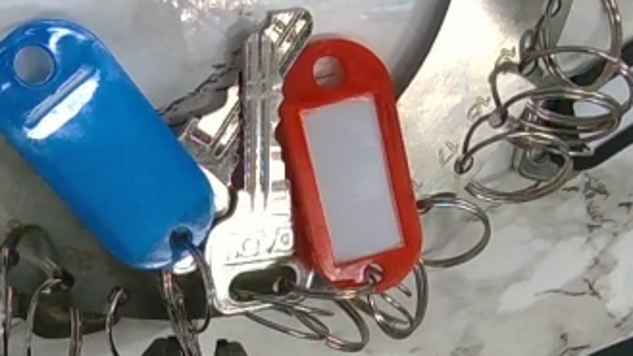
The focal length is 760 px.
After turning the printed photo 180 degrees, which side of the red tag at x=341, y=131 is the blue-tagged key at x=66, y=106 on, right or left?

right

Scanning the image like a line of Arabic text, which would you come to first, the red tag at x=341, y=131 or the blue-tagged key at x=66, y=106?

the red tag

